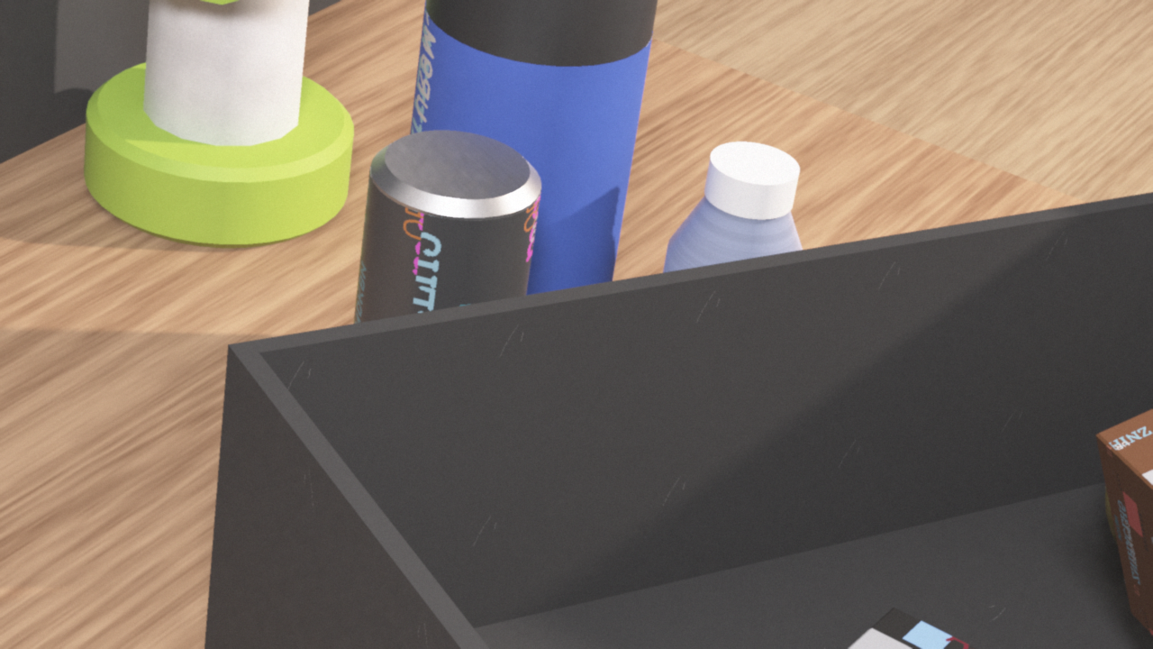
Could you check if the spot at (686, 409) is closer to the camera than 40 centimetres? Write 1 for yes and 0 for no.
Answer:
0
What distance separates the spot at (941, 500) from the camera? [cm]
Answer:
Approximately 91.2 centimetres
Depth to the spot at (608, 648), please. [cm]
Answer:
Approximately 83.0 centimetres
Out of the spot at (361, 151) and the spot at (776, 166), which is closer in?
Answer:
The spot at (776, 166)
